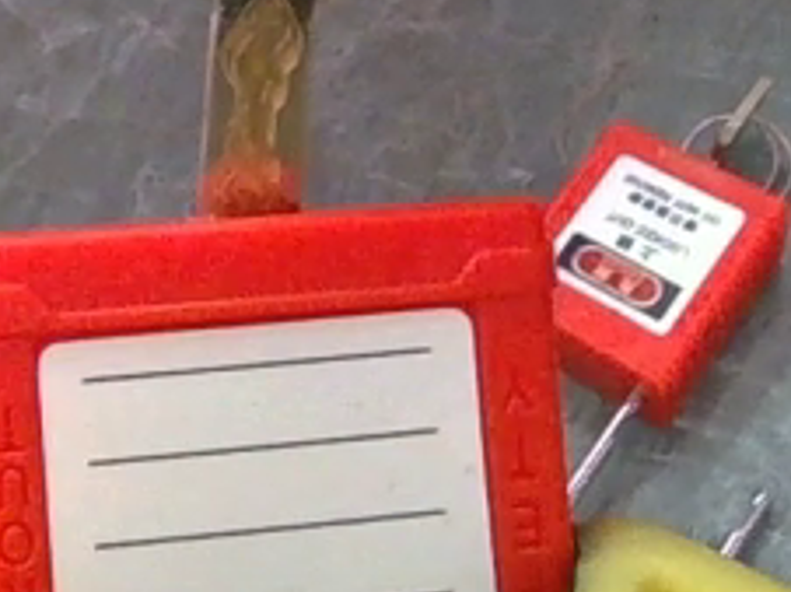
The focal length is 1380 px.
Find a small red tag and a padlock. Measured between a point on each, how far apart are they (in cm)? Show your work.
Small red tag: at (673, 267), depth ≈ 25.2 cm
Padlock: at (267, 565), depth ≈ 7.5 cm
Difference in the image plane ≈ 7.3 cm
Depth difference = 25.2 - 7.5 = 17.7 cm
Total distance = √(difference in the image plane² + depth difference²) = √(7.3² + 17.7²) = 19.1 cm
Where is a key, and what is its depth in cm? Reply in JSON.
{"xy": [260, 43], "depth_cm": 8.6}
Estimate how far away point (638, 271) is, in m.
0.25
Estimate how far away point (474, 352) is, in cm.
7.8
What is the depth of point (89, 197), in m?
0.32
